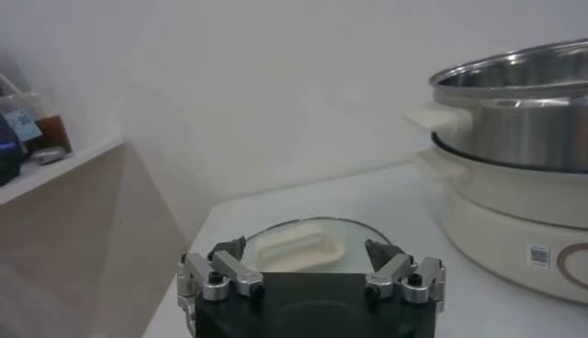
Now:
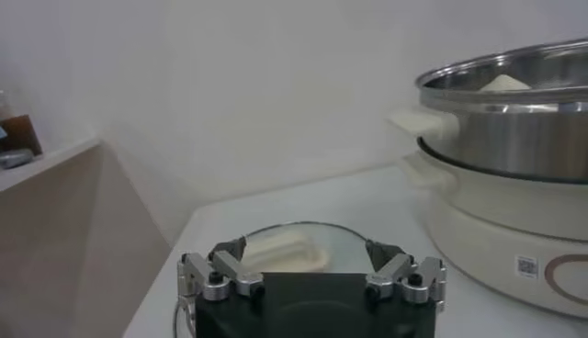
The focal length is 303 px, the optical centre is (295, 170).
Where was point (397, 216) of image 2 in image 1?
[411, 211]
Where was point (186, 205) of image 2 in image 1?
[205, 202]
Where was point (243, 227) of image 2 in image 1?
[258, 223]
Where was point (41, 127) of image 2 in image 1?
[70, 126]
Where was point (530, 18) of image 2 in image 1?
[544, 18]
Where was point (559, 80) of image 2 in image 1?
[571, 77]
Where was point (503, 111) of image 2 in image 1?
[516, 106]
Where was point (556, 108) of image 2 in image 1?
[567, 102]
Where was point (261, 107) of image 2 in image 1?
[277, 107]
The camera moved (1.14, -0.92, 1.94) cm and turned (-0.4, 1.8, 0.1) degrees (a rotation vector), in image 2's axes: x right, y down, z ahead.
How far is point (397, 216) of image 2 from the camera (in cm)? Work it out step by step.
Match in image 1: (411, 211)
Lens distortion: small
Corrected for the turn = (411, 211) rotated by (0.4, -1.8, -0.1) degrees = (400, 208)
Parallax in y = 208 - 216 = -8 px, too small to triangulate
Depth: about 48.9 cm
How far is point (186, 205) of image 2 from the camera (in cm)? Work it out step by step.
Match in image 1: (205, 202)
Lens distortion: small
Corrected for the turn = (205, 202) rotated by (0.4, -1.8, -0.1) degrees = (195, 200)
Parallax in x = 195 - 186 = 9 px, too small to triangulate
Depth: about 70.8 cm
